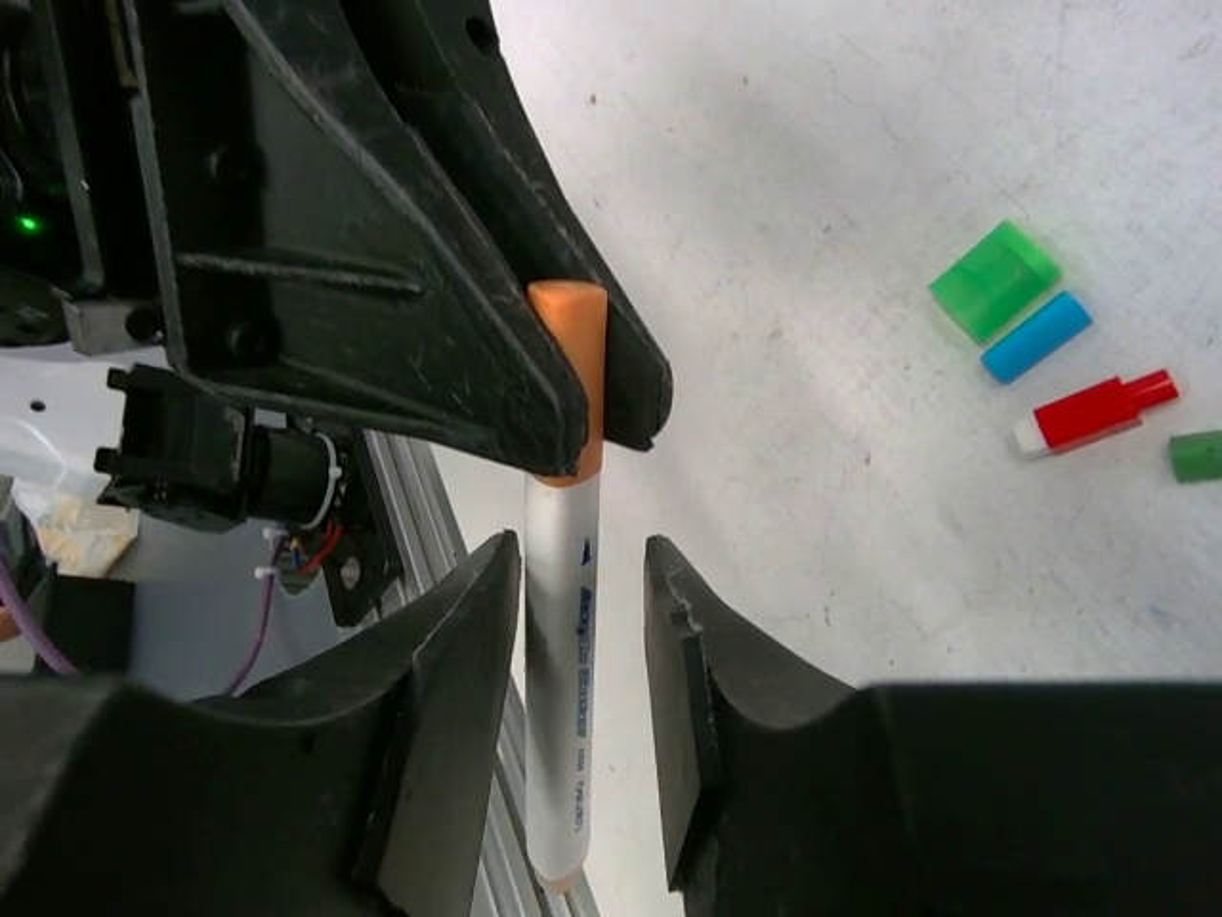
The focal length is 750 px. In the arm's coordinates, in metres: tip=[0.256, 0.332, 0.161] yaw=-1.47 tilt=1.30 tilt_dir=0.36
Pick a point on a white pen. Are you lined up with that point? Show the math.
White pen: at (562, 505)
Going straight down, the gripper lands at: (880, 619)
Gap right in the image ≈ 0.019 m (measured in the arm's xy plane; from this camera angle, the point appears left of the landing spot)
Gap up in the image ≈ 0.001 m
Image right, in the arm's axes = (cos(yaw), sin(yaw)) = (cos(-1.47), sin(-1.47)) = (0.101, -0.995)
Image up, in the arm's axes = (-sin(yaw), cos(yaw)) = (0.995, 0.101)
Move = gap right × image right + gap up × image up = 0.019 × (0.101, -0.995) + 0.001 × (0.995, 0.101) = (0.003, -0.019) m
New position = tip + move = (0.256, 0.332) + (0.003, -0.019) = (0.259, 0.313) m
Distance to move = √(0.003² + (-0.019)²) = 0.019 m
Lined up (within 0.02 m)? 0.019 < 0.02, so yes
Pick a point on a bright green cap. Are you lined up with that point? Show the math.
Bright green cap: at (999, 277)
Going straight down, the gripper lands at: (880, 619)
Gap right in the image ≈ 0.056 m
Gap up in the image ≈ 0.099 m
Image right, in the arm's axes = (cos(yaw), sin(yaw)) = (cos(-1.47), sin(-1.47)) = (0.101, -0.995)
Image up, in the arm's axes = (-sin(yaw), cos(yaw)) = (0.995, 0.101)
Move = gap right × image right + gap up × image up = 0.056 × (0.101, -0.995) + 0.099 × (0.995, 0.101) = (0.104, -0.046) m
New position = tip + move = (0.256, 0.332) + (0.104, -0.046) = (0.360, 0.286) m
Distance to move = √(0.104² + (-0.046)²) = 0.114 m
Lined up (within 0.02 m)? 0.114 ≥ 0.02, so no
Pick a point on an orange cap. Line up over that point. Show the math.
Orange cap: at (569, 306)
Going straight down, the gripper lands at: (880, 619)
Gap right in the image ≈ 0.033 m (measured in the arm's xy plane; from this camera angle, the point appears left of the landing spot)
Gap up in the image ≈ 0.027 m
Image right, in the arm's axes = (cos(yaw), sin(yaw)) = (cos(-1.47), sin(-1.47)) = (0.101, -0.995)
Image up, in the arm's axes = (-sin(yaw), cos(yaw)) = (0.995, 0.101)
Move = gap right × image right + gap up × image up = 0.033 × (0.101, -0.995) + 0.027 × (0.995, 0.101) = (0.030, -0.030) m
New position = tip + move = (0.256, 0.332) + (0.030, -0.030) = (0.286, 0.302) m
Distance to move = √(0.030² + (-0.030)²) = 0.042 m
Already lined up (within 0.02 m)? 0.042 ≥ 0.02, so no
